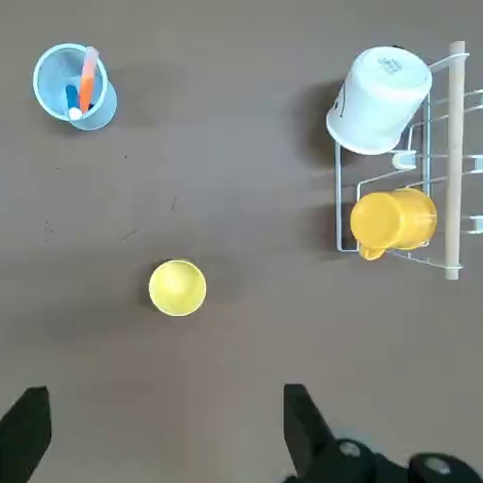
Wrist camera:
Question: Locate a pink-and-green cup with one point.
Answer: not in this picture

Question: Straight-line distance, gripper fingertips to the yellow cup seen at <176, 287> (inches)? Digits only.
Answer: 17.2

